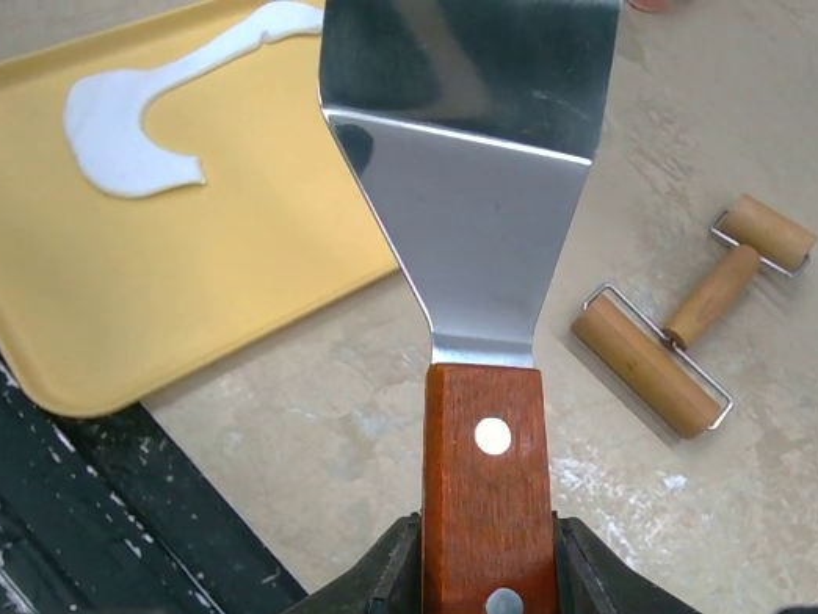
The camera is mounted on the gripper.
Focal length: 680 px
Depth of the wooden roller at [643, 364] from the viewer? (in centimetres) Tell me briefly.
Looks like 42.0cm.
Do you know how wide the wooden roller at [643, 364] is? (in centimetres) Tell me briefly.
Just about 3.1cm.
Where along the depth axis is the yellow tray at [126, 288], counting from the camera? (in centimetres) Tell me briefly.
Approximately 38.4cm.
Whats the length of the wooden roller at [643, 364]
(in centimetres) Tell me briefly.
I'd guess 10.5cm.
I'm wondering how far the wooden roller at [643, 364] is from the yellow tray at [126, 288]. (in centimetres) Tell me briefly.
It's about 30.6cm.
